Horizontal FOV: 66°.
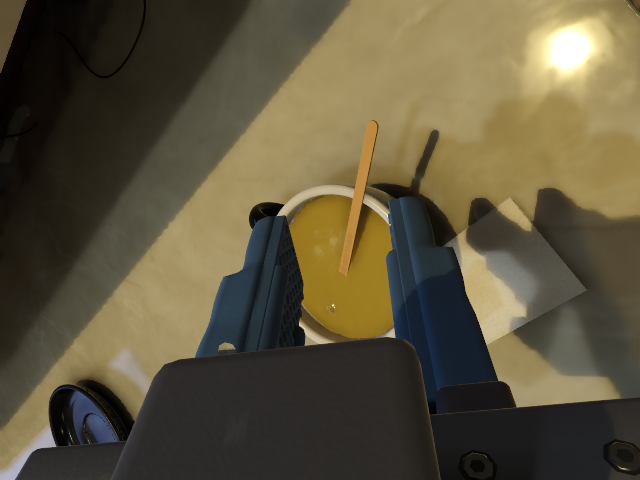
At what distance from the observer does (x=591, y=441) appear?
0.207 ft

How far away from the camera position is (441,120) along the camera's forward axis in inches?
11.70

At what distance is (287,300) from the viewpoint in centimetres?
13.7

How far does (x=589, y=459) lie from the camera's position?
6.1 centimetres

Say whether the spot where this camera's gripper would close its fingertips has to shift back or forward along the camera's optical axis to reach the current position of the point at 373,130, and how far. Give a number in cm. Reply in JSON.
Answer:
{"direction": "forward", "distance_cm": 8.5}

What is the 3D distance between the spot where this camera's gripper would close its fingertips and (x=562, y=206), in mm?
172

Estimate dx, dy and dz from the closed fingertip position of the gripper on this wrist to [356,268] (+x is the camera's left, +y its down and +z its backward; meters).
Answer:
(-0.014, 0.016, -0.136)

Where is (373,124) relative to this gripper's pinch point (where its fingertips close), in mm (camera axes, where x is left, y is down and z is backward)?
(-19, -58, -83)

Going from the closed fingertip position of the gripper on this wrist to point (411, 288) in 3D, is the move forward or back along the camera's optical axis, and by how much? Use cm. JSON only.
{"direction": "back", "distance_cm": 4.7}

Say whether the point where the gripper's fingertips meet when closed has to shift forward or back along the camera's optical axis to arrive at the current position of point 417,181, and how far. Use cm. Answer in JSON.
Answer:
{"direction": "forward", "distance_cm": 15.6}

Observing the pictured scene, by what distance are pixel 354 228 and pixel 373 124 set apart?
6.3 centimetres

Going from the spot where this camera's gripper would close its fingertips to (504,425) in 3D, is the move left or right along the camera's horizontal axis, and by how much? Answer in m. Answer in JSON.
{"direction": "right", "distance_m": 0.018}

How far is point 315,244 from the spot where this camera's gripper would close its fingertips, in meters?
0.148

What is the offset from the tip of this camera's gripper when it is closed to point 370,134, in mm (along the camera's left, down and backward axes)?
(-18, -54, -87)

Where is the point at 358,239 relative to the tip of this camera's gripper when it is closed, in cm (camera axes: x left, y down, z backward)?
(-1.5, -0.2, -13.0)

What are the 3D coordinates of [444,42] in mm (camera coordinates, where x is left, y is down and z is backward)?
(-73, -115, -286)

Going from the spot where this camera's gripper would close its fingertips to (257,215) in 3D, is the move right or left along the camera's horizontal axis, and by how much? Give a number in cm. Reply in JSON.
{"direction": "left", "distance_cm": 4.8}

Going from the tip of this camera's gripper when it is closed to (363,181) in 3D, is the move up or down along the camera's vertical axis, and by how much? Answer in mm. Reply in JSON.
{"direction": "up", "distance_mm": 32}
